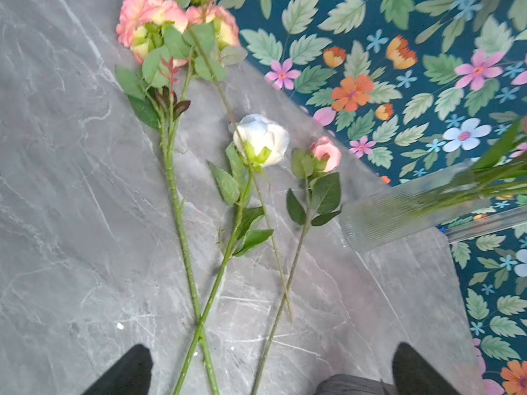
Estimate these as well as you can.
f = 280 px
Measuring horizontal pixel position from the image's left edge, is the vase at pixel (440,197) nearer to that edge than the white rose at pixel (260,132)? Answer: no
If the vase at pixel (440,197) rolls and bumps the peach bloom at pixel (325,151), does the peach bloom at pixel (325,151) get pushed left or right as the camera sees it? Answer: left
